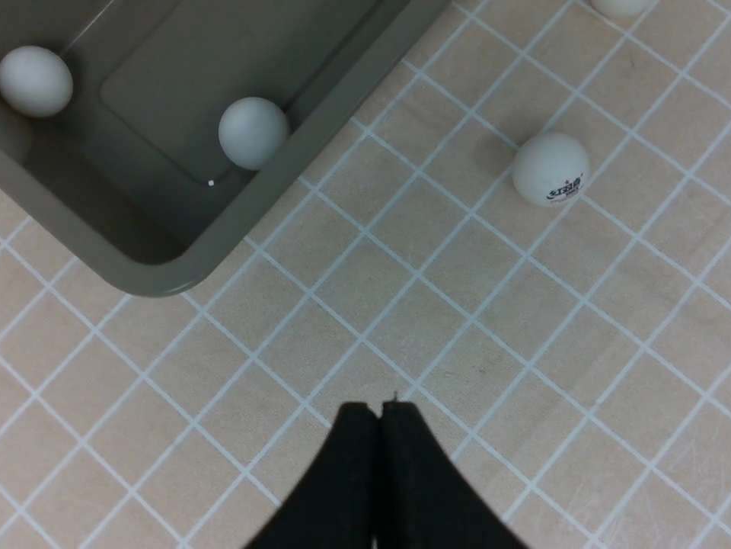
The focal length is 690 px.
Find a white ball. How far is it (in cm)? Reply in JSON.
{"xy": [33, 71], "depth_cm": 38.8}
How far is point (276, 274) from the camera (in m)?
0.393
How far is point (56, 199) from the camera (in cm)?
31.4
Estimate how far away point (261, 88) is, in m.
0.415
